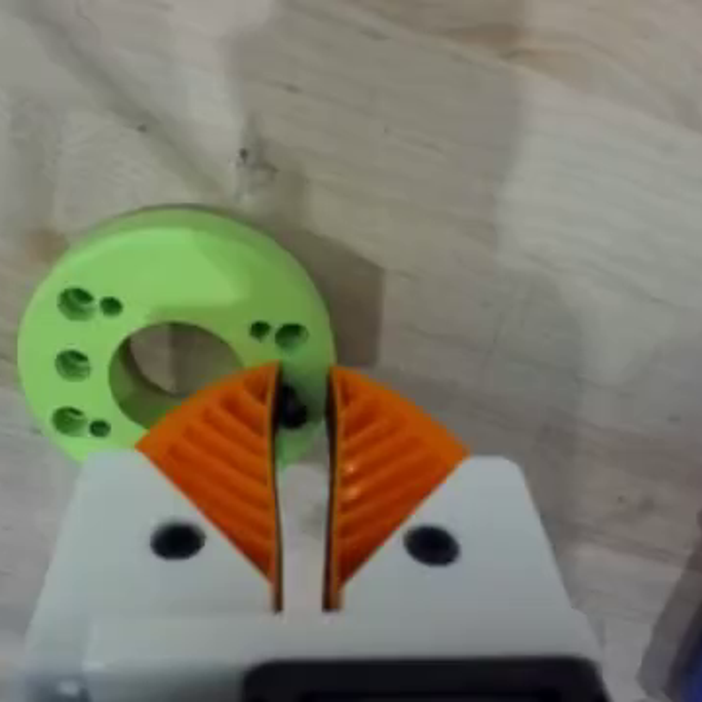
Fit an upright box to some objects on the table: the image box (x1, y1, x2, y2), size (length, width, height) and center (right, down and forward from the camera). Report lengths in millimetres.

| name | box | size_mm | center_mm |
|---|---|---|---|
| green plastic ring | [18, 207, 335, 464] | [85, 71, 23] | [-48, -6, 200] |

